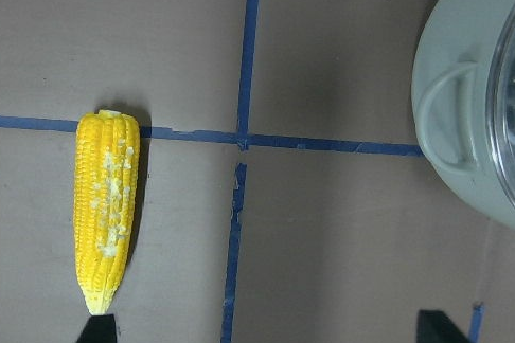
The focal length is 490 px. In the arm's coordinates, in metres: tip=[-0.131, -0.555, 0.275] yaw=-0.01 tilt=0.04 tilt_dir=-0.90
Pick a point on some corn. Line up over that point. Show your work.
Corn: at (107, 136)
Going straight down, the gripper lands at: (233, 167)
Offset right in the picture ≈ -0.100 m
Offset up in the picture ≈ 0.036 m
Picture right, in the arm's axes = (cos(yaw), sin(yaw)) = (cos(-0.01), sin(-0.01)) = (1.000, -0.010)
Picture up, in the arm's axes = (-sin(yaw), cos(yaw)) = (0.010, 1.000)
Move = offset right * picture right + offset up * picture up = -0.100 * (1.000, -0.010) + 0.036 * (0.010, 1.000) = (-0.100, 0.037) m
Goal = tip + move = (-0.131, -0.555) + (-0.100, 0.037) = (-0.231, -0.518) m
Distance to move = sqrt((-0.100)^2 + 0.037^2) = 0.107 m
Lined up to begin with (within 0.02 m)? 0.107 >= 0.02, so no
